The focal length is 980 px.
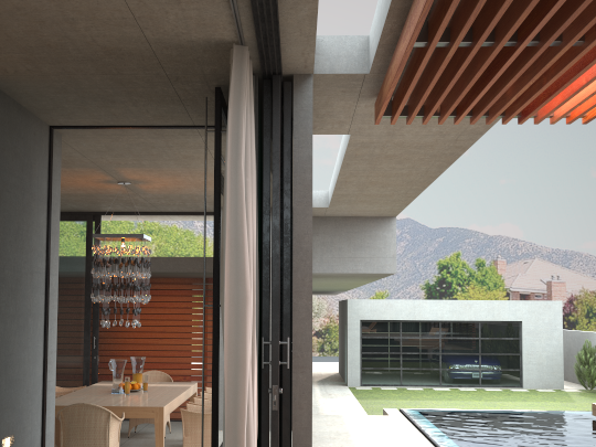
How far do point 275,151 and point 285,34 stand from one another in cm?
90

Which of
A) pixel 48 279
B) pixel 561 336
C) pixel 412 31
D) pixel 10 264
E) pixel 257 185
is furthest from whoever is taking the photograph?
pixel 561 336

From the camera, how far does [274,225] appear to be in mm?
5998

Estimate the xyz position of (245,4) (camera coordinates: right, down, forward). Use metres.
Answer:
(-0.26, -1.08, 4.83)

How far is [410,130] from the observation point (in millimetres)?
8262

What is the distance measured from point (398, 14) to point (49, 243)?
4.09 m

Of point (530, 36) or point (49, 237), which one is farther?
point (49, 237)

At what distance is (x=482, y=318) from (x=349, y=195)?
1945 cm

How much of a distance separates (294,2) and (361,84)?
5.98ft

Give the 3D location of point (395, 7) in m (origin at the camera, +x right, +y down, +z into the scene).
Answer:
(0.48, -1.08, 4.89)

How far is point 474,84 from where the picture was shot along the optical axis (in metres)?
6.18

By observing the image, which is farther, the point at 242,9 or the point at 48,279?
the point at 48,279

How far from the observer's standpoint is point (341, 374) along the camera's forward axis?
35.5 m

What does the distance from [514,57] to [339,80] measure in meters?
1.56

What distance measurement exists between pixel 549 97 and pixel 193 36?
2.26 m

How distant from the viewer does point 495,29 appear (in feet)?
16.3

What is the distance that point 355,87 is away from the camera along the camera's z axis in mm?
6655

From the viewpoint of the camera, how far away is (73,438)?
8.99m

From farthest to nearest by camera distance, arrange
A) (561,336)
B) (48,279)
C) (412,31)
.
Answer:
1. (561,336)
2. (48,279)
3. (412,31)

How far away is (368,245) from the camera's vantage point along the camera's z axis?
1585 cm

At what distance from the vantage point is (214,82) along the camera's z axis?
6.48 meters

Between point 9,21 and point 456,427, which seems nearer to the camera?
point 9,21

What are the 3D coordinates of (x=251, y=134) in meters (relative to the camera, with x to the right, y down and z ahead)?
(-0.28, -0.53, 5.77)
